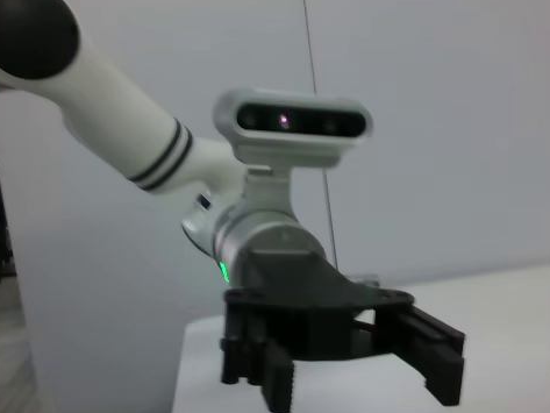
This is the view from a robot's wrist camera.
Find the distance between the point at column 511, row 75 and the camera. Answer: Close to 84.0 cm.
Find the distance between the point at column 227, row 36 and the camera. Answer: Close to 81.2 cm.
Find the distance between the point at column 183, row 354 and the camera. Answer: Close to 70.3 cm.
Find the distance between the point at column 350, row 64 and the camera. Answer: Close to 82.7 cm.
